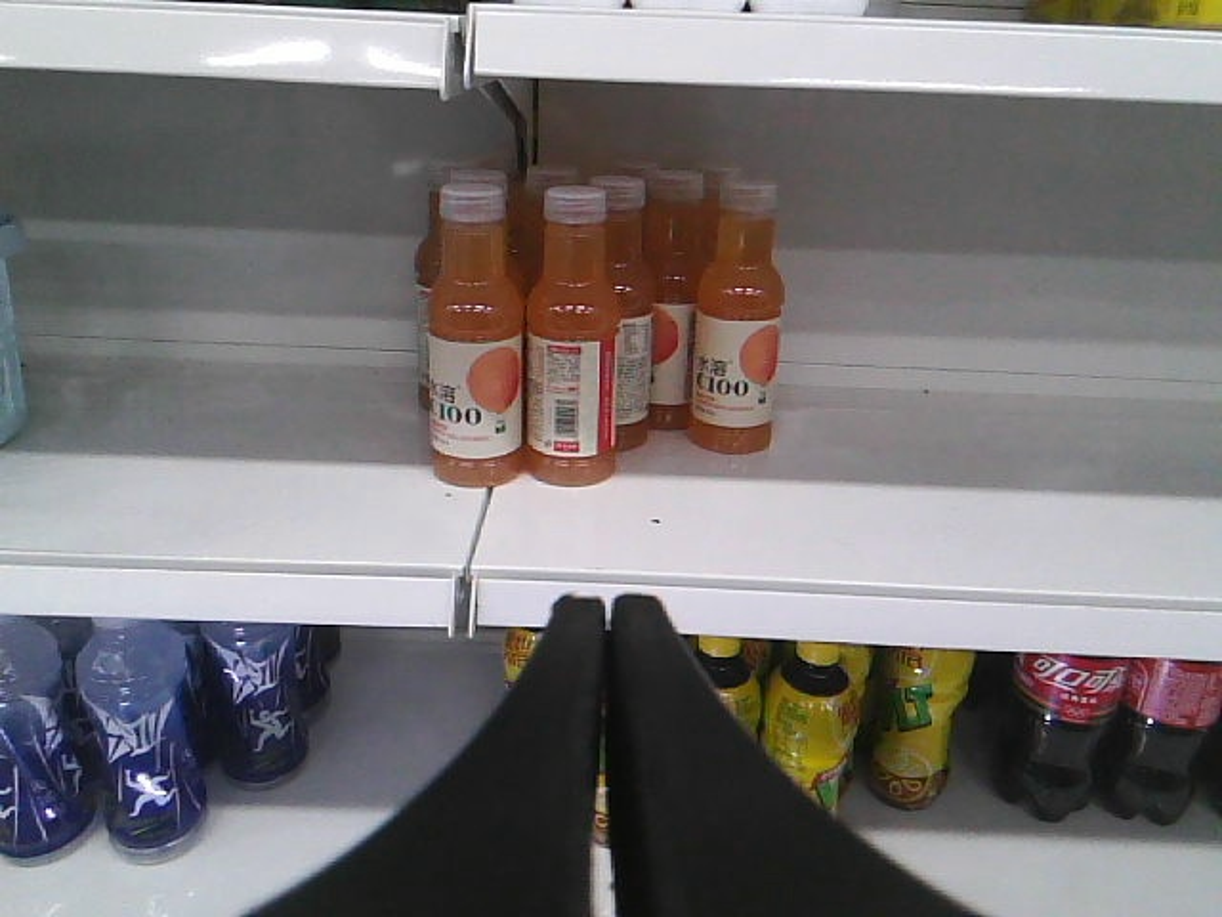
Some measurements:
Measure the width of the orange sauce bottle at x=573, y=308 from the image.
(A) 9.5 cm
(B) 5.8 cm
(B) 5.8 cm
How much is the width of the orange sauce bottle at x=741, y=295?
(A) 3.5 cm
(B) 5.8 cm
(B) 5.8 cm
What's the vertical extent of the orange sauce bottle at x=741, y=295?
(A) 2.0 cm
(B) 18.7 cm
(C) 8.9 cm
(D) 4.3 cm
(B) 18.7 cm
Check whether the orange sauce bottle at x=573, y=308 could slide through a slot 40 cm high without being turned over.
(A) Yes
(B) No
(A) Yes
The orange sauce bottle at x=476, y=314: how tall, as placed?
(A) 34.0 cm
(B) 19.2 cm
(B) 19.2 cm
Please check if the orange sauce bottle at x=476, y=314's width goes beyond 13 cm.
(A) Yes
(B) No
(B) No
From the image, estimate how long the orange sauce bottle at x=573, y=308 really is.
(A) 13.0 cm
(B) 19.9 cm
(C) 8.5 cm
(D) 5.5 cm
(B) 19.9 cm
